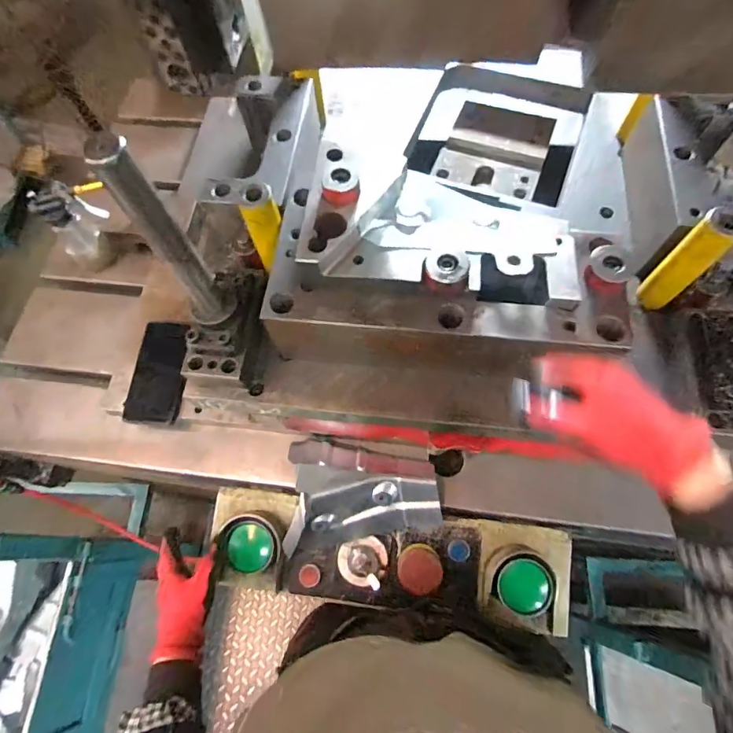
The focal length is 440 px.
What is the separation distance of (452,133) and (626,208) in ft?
1.048

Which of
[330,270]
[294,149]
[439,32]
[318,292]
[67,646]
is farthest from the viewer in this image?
[67,646]

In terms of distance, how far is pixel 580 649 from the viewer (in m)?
0.931

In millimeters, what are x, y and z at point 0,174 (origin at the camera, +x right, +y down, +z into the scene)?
(-1690, -888, 2047)

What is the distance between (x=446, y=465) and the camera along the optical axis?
0.629 m

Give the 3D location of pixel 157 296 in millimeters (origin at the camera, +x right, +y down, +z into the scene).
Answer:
(-340, -115, 722)

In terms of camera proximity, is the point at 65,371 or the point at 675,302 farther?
the point at 65,371

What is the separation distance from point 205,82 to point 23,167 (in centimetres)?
231.7

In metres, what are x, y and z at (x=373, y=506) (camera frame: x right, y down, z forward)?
(0.010, 0.188, 0.593)

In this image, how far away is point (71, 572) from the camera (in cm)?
82.1

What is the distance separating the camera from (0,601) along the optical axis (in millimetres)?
866

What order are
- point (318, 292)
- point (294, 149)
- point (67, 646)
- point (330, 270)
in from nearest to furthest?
point (330, 270) < point (318, 292) < point (294, 149) < point (67, 646)

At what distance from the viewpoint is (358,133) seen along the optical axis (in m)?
0.711

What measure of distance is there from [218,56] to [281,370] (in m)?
0.341

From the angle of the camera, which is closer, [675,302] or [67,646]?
[675,302]

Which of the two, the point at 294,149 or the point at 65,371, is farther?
the point at 65,371

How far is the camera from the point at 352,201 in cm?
46.3

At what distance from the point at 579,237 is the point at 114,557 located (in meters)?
1.018

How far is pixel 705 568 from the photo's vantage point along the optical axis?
30.8 centimetres

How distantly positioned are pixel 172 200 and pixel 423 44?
724 millimetres

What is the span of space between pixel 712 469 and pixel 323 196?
0.408m

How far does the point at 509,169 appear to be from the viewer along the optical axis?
0.734m

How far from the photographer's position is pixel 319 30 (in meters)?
0.236
